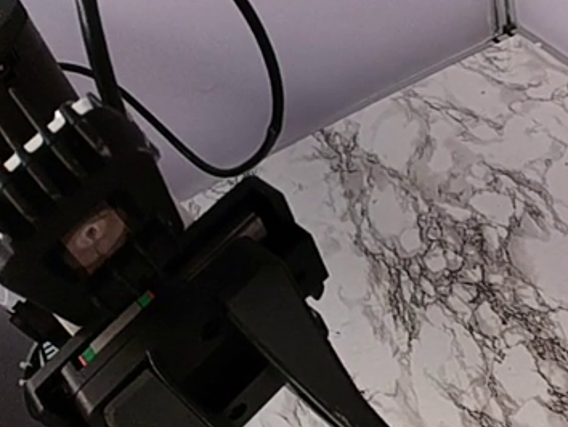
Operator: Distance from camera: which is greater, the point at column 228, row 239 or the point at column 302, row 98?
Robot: The point at column 302, row 98
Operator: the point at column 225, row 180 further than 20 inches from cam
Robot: Yep
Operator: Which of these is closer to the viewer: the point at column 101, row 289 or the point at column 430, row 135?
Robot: The point at column 101, row 289
